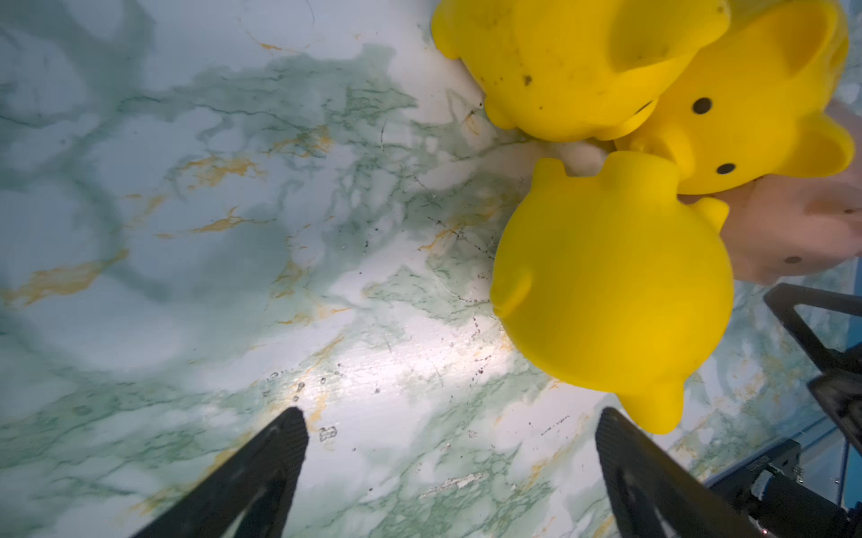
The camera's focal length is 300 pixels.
<question>Sideways distance, fingertips to the yellow pig located at (x=573, y=66)? No need to be exact. Use a full sentence.</question>
<answer>To be in line with the yellow pig located at (x=573, y=66), the fingertips should slide 5 centimeters right.</answer>
<question>The pink pig located at (x=791, y=230) on the left side of the tool? Reply YES or NO.</question>
<answer>NO</answer>
<question>find the forward offset of the yellow pig located at (x=573, y=66) from the fingertips along the gripper's pointing direction
No need to be exact. Use a full sentence.</question>
<answer>The approach depth from the fingertips to the yellow pig located at (x=573, y=66) is about 7 centimeters.</answer>
